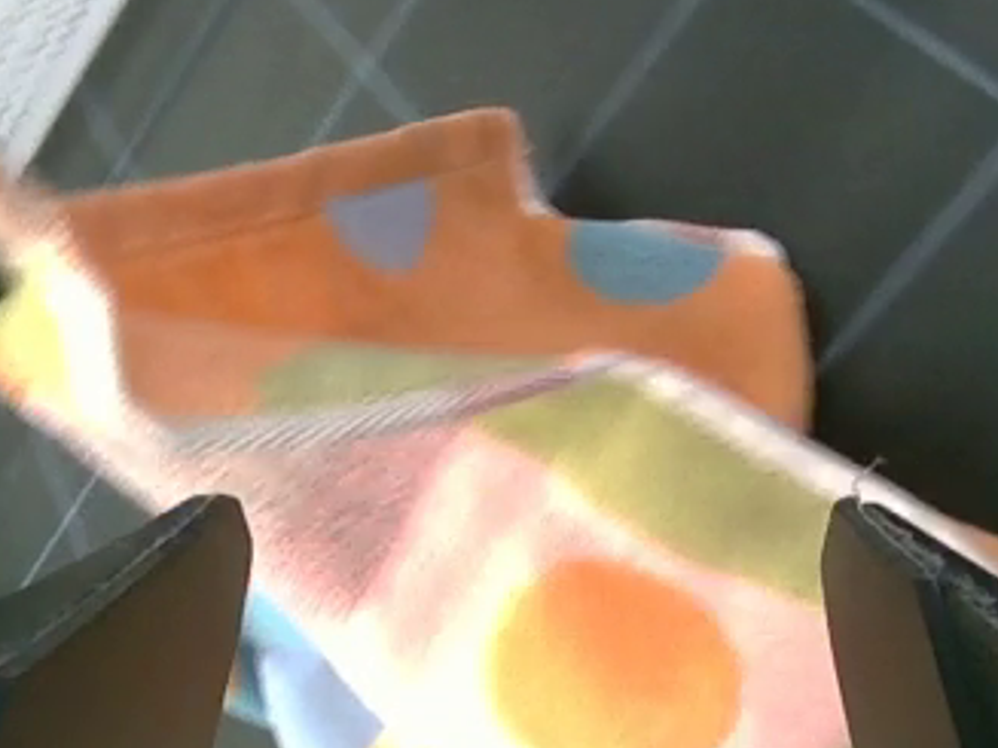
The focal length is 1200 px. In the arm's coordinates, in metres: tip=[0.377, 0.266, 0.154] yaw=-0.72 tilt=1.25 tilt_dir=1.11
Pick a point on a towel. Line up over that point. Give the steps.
Towel: at (657, 682)
Going straight down, the gripper lands at: (925, 623)
Offset right in the image ≈ -0.031 m
Offset up in the image ≈ -0.014 m
Image right, in the arm's axes = (cos(yaw), sin(yaw)) = (cos(-0.72), sin(-0.72)) = (0.752, -0.659)
Image up, in the arm's axes = (-sin(yaw), cos(yaw)) = (0.659, 0.752)
Move = offset right × image right + offset up × image up = -0.031 × (0.752, -0.659) + (-0.014) × (0.659, 0.752) = (-0.033, 0.010) m
Target = tip + move = (0.377, 0.266) + (-0.033, 0.010) = (0.344, 0.276) m
Distance to move = √((-0.033)² + 0.010²) = 0.034 m
Lined up before moving (within 0.02 m)? 0.034 ≥ 0.02, so no
